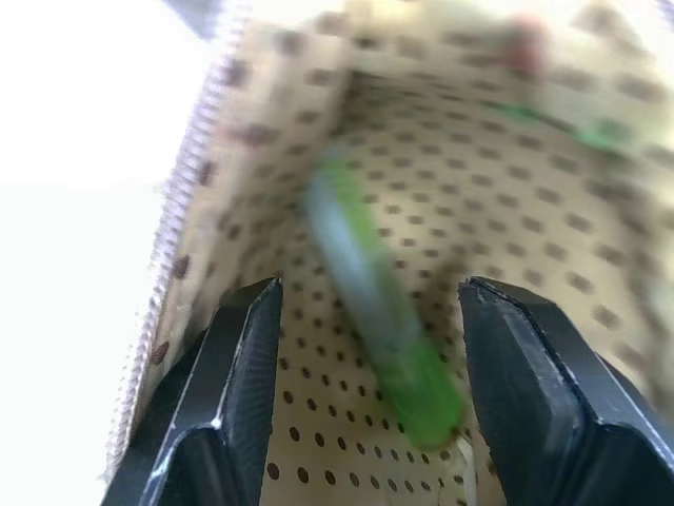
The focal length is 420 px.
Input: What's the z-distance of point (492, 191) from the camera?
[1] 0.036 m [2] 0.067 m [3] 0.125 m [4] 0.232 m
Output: [3]
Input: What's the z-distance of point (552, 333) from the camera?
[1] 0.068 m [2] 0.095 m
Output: [1]
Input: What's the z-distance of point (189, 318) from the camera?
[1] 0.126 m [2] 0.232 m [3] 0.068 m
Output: [3]
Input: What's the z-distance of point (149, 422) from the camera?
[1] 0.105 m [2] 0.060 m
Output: [2]
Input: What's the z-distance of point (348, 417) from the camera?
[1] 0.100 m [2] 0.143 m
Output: [2]
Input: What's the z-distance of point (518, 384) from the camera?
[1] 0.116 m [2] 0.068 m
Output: [2]
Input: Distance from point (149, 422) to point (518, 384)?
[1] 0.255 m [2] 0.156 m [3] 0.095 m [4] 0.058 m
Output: [4]
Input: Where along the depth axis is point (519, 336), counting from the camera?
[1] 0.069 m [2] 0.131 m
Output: [1]
